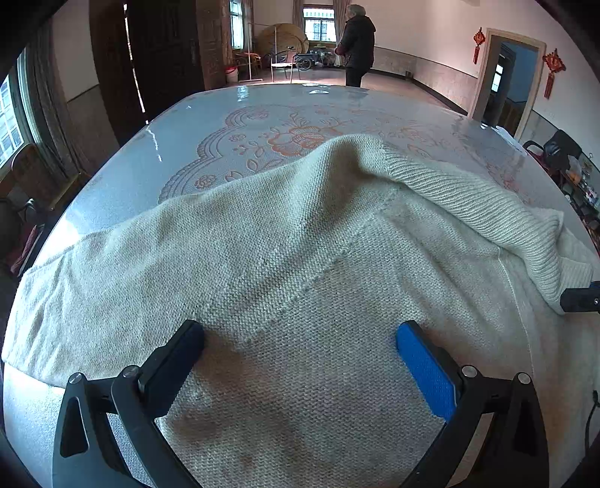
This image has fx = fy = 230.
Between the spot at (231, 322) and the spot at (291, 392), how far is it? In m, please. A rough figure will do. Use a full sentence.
As the crow flies, the spot at (291, 392) to the spot at (231, 322) is 0.04 metres.
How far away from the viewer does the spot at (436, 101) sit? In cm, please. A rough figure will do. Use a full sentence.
Seen from the camera, the spot at (436, 101) lies at a depth of 376 centimetres.
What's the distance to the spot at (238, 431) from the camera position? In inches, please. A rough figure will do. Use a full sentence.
The camera is separated from the spot at (238, 431) by 3 inches.
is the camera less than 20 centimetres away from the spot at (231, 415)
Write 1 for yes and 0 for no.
1
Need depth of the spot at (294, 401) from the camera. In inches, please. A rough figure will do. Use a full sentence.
Seen from the camera, the spot at (294, 401) lies at a depth of 3 inches.
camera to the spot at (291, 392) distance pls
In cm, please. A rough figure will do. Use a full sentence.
The estimated depth of the spot at (291, 392) from the camera is 8 centimetres.
